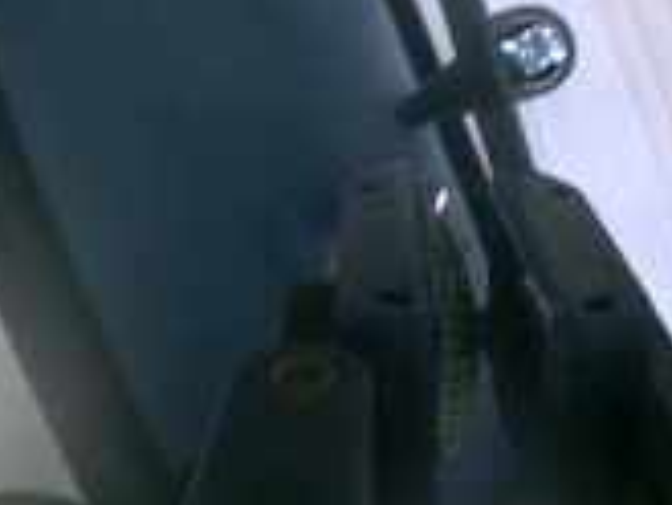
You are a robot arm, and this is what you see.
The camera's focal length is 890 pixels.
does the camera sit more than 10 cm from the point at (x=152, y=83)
Yes
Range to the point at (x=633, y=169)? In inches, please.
About 11.7 in
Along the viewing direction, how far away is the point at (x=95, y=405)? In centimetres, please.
About 30.8 cm
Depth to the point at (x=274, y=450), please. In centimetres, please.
About 6.2 cm
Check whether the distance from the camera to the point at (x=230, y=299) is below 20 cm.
No
